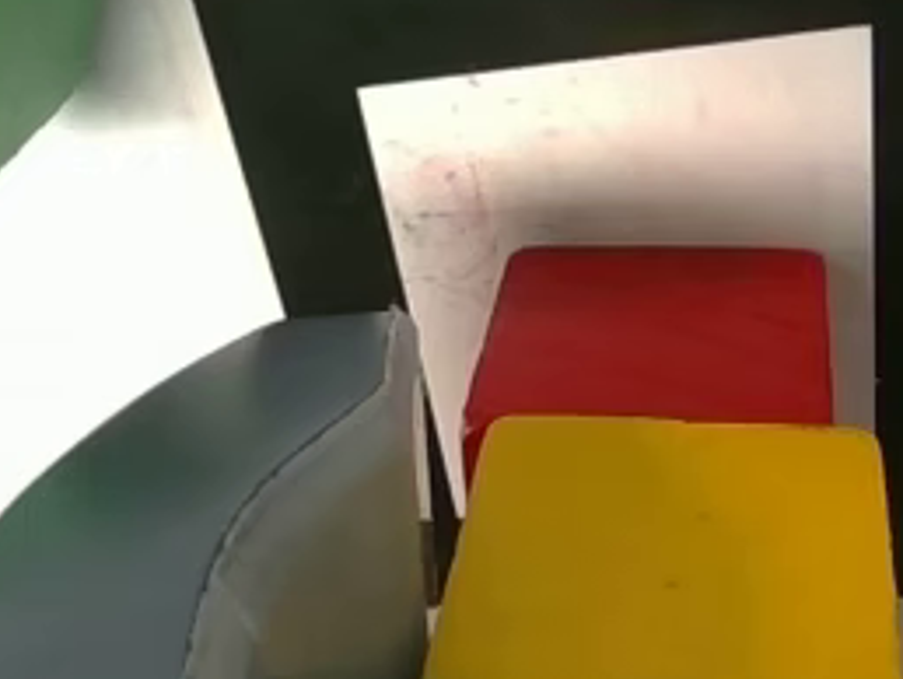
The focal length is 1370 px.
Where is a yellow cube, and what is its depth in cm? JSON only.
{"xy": [663, 670], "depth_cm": 11.6}
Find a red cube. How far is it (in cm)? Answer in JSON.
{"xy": [600, 330], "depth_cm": 16.3}
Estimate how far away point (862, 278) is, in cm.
17.3
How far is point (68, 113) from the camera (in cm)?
18.1
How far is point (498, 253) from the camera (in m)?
0.181
